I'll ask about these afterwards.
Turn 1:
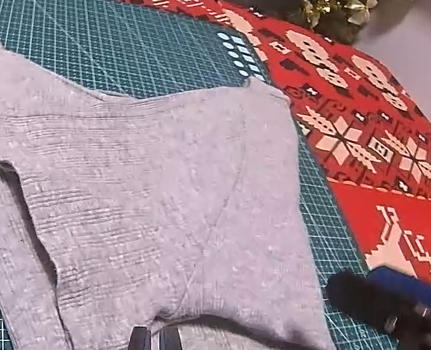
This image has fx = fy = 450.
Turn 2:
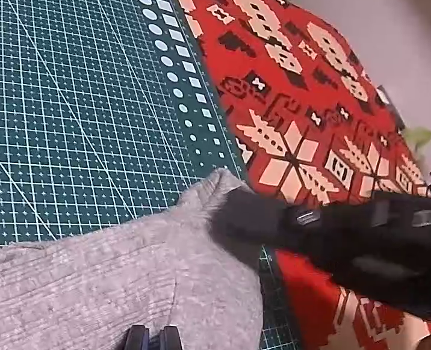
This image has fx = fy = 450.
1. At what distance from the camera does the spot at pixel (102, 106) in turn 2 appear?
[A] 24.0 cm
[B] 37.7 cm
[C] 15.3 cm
A
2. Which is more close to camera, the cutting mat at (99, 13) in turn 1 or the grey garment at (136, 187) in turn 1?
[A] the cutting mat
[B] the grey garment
B
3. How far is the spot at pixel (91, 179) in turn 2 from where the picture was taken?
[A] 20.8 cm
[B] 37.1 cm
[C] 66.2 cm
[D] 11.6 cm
A
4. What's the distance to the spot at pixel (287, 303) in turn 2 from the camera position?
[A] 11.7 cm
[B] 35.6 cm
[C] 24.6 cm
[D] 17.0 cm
C
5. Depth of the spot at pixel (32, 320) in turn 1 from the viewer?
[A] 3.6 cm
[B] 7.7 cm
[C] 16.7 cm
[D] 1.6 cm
C
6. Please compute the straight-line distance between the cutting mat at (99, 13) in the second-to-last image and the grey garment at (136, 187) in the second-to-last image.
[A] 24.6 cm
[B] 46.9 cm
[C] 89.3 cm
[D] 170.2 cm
A
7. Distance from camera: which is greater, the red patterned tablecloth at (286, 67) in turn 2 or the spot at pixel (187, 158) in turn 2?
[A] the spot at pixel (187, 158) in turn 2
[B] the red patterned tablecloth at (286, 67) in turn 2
B
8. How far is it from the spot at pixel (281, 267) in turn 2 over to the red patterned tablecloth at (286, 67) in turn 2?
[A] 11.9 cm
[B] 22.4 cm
B
